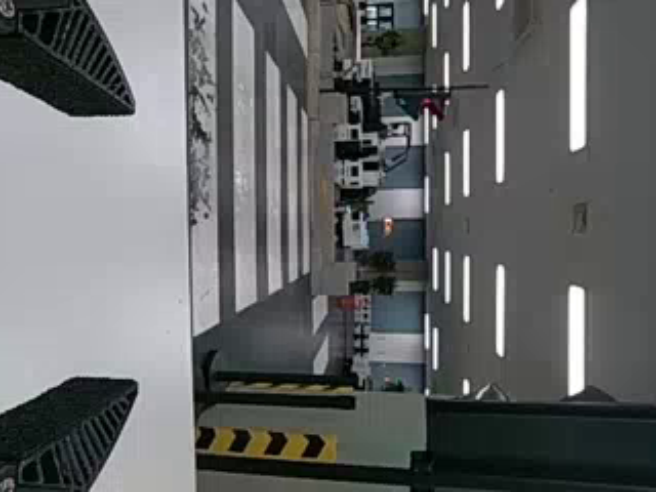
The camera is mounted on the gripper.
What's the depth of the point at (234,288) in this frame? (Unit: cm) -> About 312.8 cm.
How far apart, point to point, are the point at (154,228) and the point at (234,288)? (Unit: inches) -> About 105.2 in.
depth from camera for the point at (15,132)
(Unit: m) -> About 0.312 m.
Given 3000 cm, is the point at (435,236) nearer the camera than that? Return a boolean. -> True
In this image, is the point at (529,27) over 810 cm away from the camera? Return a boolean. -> False
